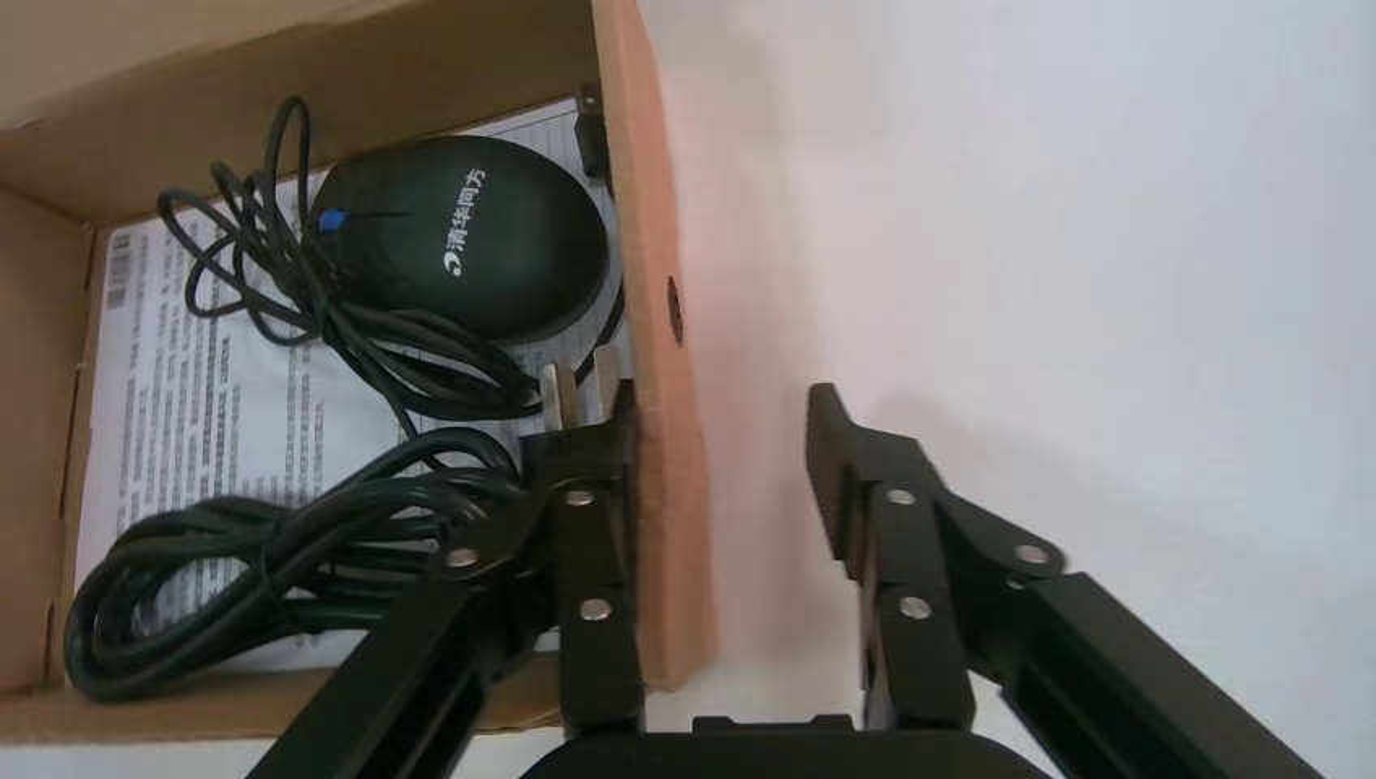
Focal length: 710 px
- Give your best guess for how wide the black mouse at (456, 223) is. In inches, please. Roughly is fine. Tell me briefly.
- That'd be about 2 inches.
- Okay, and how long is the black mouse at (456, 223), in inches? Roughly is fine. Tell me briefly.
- Maybe 3 inches.
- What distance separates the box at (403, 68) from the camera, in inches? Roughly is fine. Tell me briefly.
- I'd say 8 inches.
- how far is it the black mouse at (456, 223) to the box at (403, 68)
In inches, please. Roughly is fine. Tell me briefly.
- Roughly 2 inches in a straight line.
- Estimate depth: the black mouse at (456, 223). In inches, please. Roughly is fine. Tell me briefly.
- Its depth is about 7 inches.
